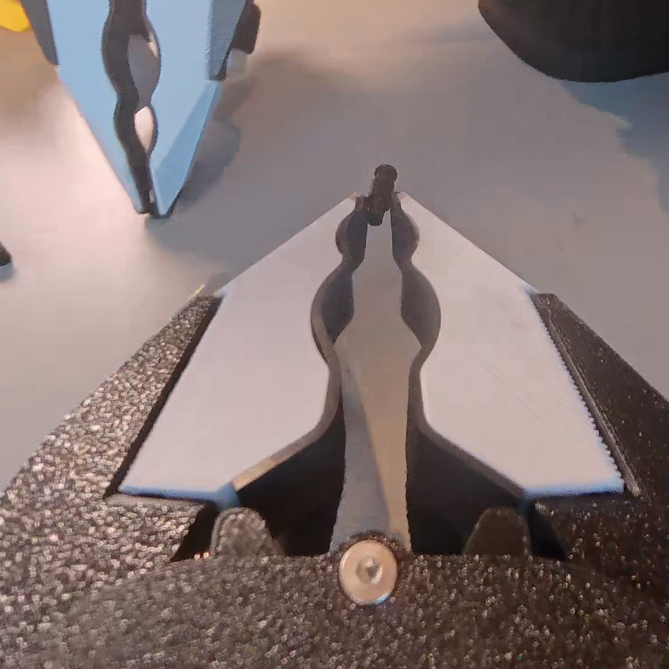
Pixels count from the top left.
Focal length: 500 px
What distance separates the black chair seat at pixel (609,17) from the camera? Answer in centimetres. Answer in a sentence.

It's about 28.8 centimeters away.

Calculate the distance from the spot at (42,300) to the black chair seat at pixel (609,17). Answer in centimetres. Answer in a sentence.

My estimate is 36.3 centimeters.

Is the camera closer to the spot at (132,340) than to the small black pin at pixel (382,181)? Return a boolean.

false

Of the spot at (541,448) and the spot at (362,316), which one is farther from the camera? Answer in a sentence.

My answer is the spot at (362,316).

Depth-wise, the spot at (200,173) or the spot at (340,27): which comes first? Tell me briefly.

Looks like the spot at (200,173).

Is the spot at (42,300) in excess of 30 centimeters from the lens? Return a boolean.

false

